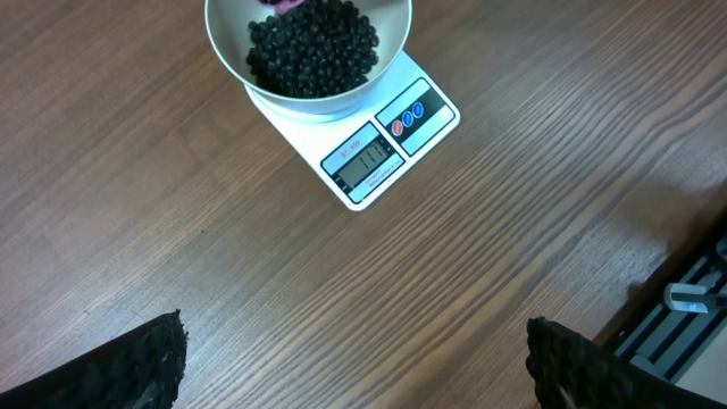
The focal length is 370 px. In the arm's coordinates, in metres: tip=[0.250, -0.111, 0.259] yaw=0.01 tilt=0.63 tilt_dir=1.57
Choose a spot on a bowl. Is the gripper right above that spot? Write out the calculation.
Bowl: at (231, 28)
Spot straight below the gripper: (361, 286)
Error right in the image ≈ -0.118 m
Error up in the image ≈ 0.225 m
Image right, in the arm's axes = (cos(yaw), sin(yaw)) = (cos(0.01), sin(0.01)) = (1.000, 0.010)
Image up, in the arm's axes = (-sin(yaw), cos(yaw)) = (-0.010, 1.000)
Move = error right · image right + error up · image up = -0.118 · (1.000, 0.010) + 0.225 · (-0.010, 1.000) = (-0.120, 0.224) m
Goal = tip + move = (0.250, -0.111) + (-0.120, 0.224) = (0.130, 0.113) m
Distance to move = √((-0.120)² + 0.224²) = 0.254 m
Lined up (within 0.02 m)? 0.254 ≥ 0.02, so no
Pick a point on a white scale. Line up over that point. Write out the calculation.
White scale: at (361, 148)
Spot straight below the gripper: (361, 286)
Error right in the image ≈ -0.001 m
Error up in the image ≈ 0.135 m
Image right, in the arm's axes = (cos(yaw), sin(yaw)) = (cos(0.01), sin(0.01)) = (1.000, 0.010)
Image up, in the arm's axes = (-sin(yaw), cos(yaw)) = (-0.010, 1.000)
Move = error right · image right + error up · image up = -0.001 · (1.000, 0.010) + 0.135 · (-0.010, 1.000) = (-0.002, 0.135) m
Goal = tip + move = (0.250, -0.111) + (-0.002, 0.135) = (0.248, 0.024) m
Distance to move = √((-0.002)² + 0.135²) = 0.135 m
Lined up before moving (within 0.02 m)? 0.135 ≥ 0.02, so no
